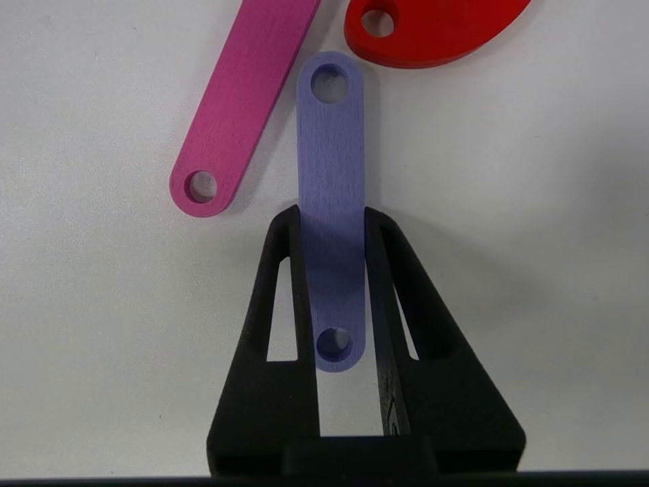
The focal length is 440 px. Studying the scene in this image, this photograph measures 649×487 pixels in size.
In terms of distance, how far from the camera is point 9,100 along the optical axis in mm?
120

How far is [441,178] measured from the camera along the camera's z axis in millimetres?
126

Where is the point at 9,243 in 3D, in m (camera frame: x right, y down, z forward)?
(-0.094, 0.000, 0.124)

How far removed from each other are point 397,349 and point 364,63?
81 millimetres

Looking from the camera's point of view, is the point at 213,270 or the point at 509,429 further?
the point at 213,270

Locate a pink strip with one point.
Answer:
[238, 109]

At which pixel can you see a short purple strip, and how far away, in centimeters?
[330,155], 11.2 centimeters

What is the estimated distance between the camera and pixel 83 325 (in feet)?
0.420

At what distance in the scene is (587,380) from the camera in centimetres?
13.5

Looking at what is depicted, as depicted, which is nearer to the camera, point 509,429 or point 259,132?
point 509,429

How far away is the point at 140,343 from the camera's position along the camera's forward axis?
0.129 m

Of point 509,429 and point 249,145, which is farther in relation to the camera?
point 249,145

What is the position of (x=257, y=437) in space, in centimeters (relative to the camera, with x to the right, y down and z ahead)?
(-1.0, 2.9, 6.5)

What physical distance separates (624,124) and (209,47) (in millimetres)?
119

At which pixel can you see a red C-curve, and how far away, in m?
(435, 28), 0.116 m

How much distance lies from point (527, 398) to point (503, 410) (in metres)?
0.078

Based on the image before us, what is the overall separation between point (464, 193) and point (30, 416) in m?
0.149

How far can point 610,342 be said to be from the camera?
0.134 metres

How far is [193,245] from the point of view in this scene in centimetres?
12.6

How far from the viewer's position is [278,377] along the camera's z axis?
7.4cm
